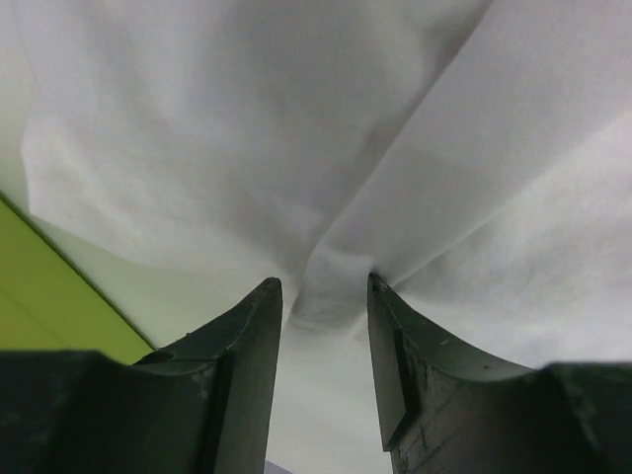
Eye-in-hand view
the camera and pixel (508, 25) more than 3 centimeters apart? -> yes
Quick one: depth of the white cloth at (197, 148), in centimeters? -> 13.3 centimeters
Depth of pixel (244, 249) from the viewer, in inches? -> 6.3 inches
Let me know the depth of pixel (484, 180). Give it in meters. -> 0.102 meters
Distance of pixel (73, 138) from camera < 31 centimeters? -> yes
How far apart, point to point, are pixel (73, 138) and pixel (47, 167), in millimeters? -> 23 millimeters
